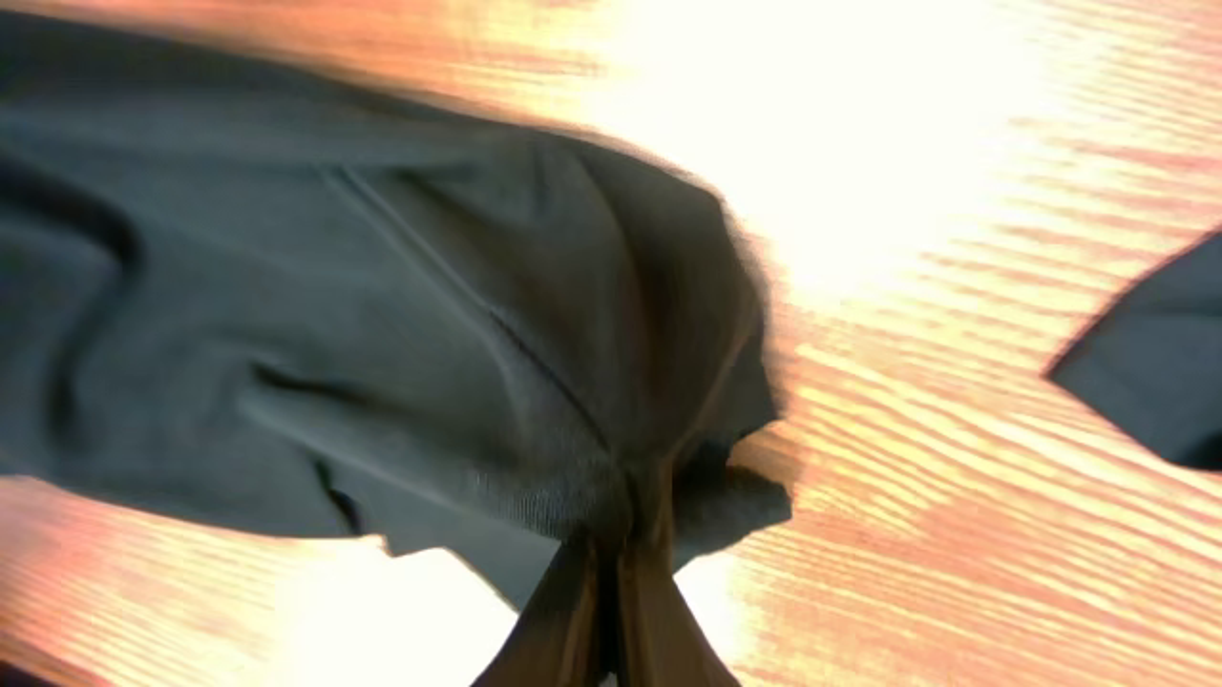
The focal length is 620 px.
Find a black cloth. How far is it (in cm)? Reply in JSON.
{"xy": [1138, 369], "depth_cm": 25.7}
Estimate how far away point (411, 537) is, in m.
0.34
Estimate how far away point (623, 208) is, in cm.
28.1
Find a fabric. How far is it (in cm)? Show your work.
Pixel: (384, 317)
Edges: (327, 535), (433, 108)
Span in pixels = √((433 - 327)² + (535 - 108)²) = 440 px
Physical span ≈ 23.8 cm
Depth = focal length · physical span / span in pixels = 620 · 23.8 / 440 = 33.5 cm
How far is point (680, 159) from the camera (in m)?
0.28
